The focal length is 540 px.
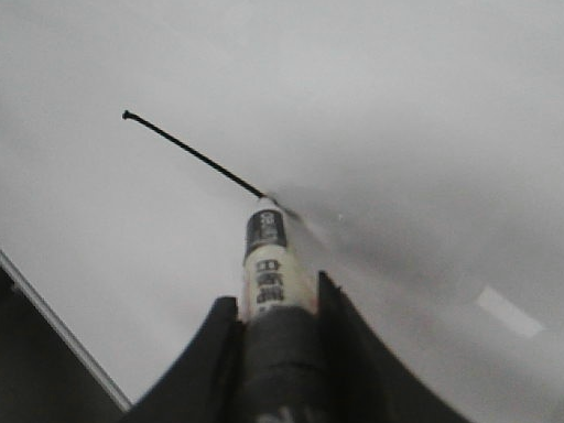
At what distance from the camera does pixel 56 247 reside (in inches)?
14.50

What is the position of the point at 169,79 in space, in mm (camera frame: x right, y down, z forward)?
(-46, -54, 218)

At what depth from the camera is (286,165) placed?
0.635 ft

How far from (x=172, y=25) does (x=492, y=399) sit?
0.559 ft

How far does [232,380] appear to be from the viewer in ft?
0.274

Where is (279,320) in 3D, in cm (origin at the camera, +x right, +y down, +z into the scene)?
(-0.1, 2.0, 10.0)

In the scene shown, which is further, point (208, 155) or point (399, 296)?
point (208, 155)

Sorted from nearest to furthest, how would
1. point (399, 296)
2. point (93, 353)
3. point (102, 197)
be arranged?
point (399, 296) < point (102, 197) < point (93, 353)

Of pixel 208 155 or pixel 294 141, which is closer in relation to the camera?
pixel 294 141

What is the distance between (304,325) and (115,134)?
0.195 meters

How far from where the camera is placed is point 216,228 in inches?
9.35

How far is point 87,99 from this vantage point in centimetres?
26.7

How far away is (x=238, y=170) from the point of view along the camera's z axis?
0.213 metres

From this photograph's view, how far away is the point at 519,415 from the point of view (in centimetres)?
16.9

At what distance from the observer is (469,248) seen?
0.516 feet

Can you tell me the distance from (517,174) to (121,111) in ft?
0.586

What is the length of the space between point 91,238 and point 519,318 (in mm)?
249

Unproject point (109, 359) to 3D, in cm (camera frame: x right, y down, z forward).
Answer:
(-12.1, 10.4, 38.6)

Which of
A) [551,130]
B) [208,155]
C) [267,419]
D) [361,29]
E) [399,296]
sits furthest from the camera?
[208,155]

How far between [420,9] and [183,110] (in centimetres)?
11.2

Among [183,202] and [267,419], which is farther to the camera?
[183,202]

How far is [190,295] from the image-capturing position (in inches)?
10.85

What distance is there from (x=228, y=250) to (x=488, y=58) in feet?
0.461
